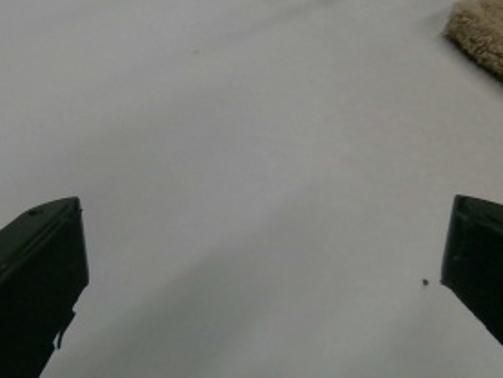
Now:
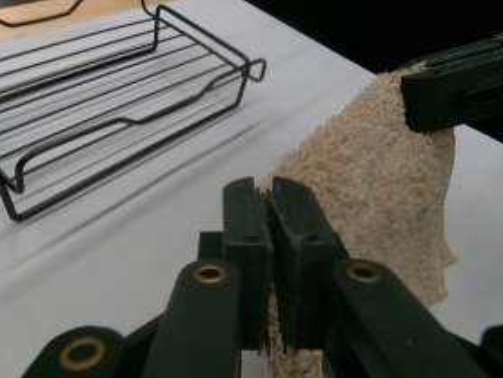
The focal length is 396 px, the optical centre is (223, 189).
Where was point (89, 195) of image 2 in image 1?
out of view
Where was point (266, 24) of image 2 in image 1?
out of view
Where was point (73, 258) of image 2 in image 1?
out of view
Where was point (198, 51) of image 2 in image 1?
out of view
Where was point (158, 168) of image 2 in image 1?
out of view
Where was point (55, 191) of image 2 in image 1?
out of view
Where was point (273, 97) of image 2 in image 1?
out of view
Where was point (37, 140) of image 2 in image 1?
out of view
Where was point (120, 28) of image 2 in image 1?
out of view
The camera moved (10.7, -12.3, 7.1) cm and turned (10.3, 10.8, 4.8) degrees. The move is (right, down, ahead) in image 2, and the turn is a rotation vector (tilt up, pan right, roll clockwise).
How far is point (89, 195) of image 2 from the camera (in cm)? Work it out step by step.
Same point in image 1: out of view, so can't triangulate
Depth by eye ≈ 24.4 cm
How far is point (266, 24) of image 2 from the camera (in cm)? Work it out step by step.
Same point in image 1: out of view, so can't triangulate
Depth by eye ≈ 46.0 cm
